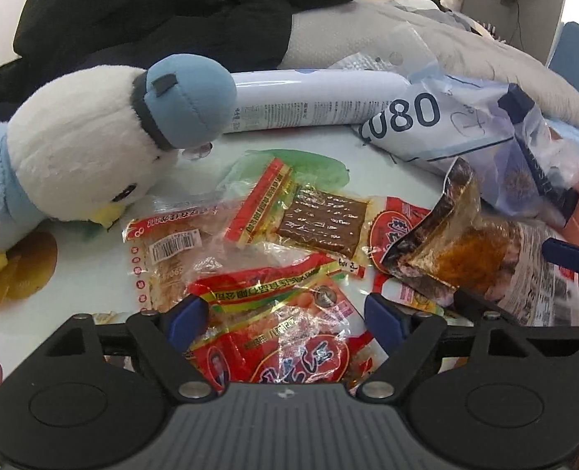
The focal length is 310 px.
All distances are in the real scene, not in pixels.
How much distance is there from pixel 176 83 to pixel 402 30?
312mm

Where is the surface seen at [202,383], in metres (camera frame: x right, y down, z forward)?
(-0.020, 0.034, 0.063)

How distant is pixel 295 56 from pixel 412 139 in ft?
0.678

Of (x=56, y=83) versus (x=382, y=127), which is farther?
(x=382, y=127)

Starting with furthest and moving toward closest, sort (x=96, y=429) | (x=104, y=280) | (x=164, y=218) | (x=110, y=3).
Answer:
(x=110, y=3), (x=164, y=218), (x=104, y=280), (x=96, y=429)

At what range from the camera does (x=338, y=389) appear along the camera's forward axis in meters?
0.061

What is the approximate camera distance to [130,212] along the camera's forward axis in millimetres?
206

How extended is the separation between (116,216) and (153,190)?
0.135ft

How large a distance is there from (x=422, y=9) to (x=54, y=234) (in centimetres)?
111.0

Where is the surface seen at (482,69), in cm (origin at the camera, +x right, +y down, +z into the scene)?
(32.7, -27.6, 39.5)

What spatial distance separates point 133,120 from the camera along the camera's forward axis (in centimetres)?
14.7

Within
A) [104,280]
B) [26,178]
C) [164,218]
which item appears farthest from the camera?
[164,218]

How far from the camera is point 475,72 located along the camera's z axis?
394 millimetres

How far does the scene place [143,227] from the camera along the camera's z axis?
186 mm

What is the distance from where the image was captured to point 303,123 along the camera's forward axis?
0.278m

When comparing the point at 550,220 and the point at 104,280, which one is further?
the point at 550,220

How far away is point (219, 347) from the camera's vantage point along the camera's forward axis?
0.128 metres

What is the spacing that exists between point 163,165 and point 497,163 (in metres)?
0.243

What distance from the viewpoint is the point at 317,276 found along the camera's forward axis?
0.162 metres

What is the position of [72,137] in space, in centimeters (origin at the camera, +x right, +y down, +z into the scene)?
(-11.5, -5.1, 12.9)

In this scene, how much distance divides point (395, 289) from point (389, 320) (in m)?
0.063

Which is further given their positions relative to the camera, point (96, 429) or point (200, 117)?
point (200, 117)

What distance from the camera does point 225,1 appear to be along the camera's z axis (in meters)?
0.326
